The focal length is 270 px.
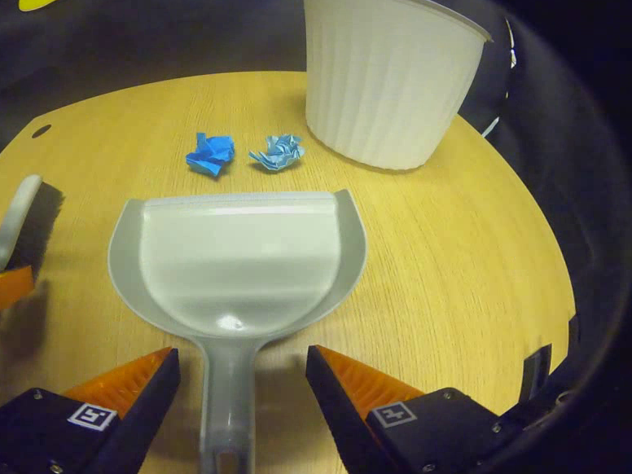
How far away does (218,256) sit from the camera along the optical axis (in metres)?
0.207

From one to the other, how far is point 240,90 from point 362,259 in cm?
38.8

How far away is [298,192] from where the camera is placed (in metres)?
0.241

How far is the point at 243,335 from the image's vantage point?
0.585ft

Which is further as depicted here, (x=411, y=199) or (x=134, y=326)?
(x=411, y=199)

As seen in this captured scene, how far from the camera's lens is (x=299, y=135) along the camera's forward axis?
323 mm

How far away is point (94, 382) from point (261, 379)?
0.405 feet

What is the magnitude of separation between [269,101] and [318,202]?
0.252m

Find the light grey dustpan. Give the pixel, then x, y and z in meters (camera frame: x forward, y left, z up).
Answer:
(237, 257), at (0.210, 0.065, -0.020)

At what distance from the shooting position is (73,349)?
0.134 meters

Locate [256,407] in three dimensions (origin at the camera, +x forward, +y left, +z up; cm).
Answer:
(15.4, 3.4, -14.6)

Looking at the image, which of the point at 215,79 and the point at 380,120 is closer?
the point at 380,120

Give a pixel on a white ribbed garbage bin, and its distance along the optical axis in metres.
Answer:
[384,78], 0.195 metres

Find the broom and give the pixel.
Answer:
[18,225]

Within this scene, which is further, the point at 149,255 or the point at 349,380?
the point at 149,255

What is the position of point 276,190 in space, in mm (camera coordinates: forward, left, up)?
(266, 40, 55)

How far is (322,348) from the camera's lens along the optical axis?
0.150m

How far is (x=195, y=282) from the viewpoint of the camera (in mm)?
193

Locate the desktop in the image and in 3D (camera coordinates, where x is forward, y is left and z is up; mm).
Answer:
(454,253), at (267, -159, -19)

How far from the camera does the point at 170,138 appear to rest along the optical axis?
28.4cm

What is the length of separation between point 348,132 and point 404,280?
183 mm
